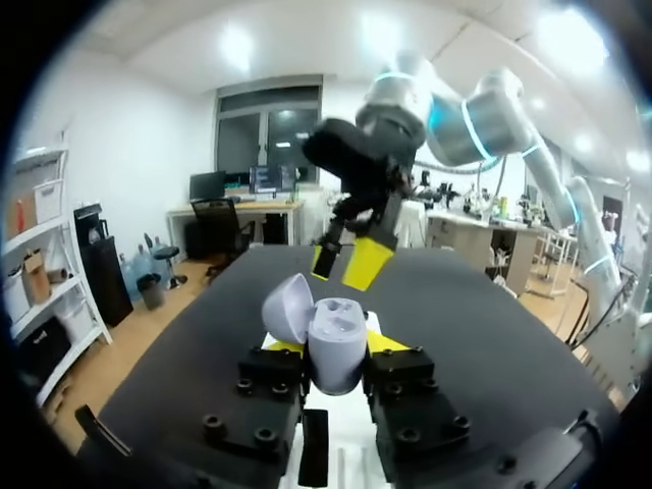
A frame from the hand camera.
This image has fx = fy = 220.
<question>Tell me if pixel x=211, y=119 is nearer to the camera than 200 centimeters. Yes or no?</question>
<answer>No</answer>
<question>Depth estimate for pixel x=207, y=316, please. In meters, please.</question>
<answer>About 0.302 meters.</answer>
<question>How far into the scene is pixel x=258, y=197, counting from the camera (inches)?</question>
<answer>90.2 inches.</answer>
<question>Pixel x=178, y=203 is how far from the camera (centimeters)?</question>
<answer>Pixel x=178, y=203 sits about 218.7 centimeters away.</answer>
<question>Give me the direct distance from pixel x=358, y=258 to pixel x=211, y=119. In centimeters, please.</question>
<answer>Close to 362.7 centimeters.</answer>
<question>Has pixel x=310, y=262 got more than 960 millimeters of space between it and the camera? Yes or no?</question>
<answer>No</answer>
